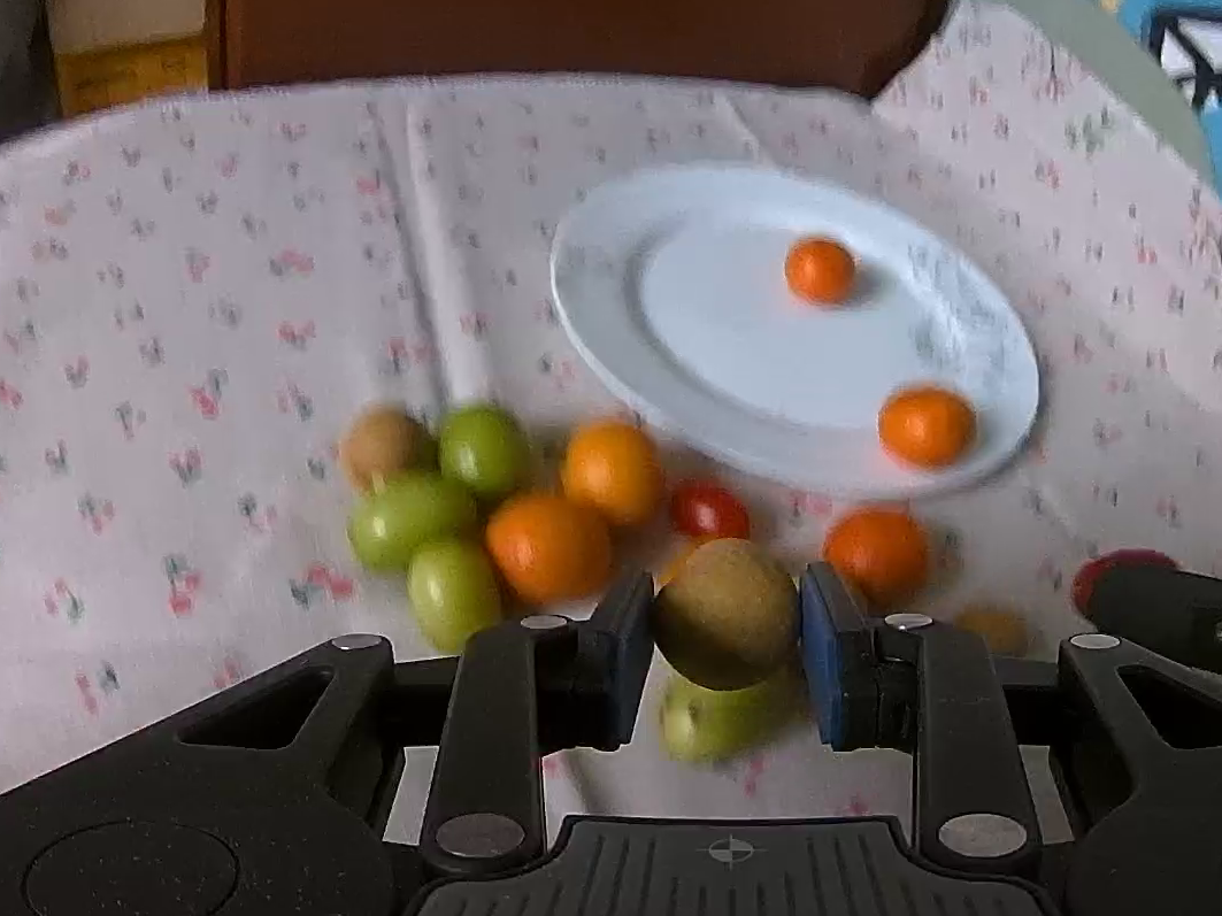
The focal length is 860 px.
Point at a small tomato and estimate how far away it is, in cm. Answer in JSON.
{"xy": [711, 507], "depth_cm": 25.0}
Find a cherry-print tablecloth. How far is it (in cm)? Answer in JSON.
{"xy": [135, 320], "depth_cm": 26.1}
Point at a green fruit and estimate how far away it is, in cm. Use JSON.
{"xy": [720, 715], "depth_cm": 19.4}
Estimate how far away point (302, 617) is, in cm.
20.1
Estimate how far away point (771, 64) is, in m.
0.519
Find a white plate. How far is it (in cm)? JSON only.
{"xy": [732, 341], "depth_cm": 32.8}
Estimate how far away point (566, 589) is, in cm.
21.6
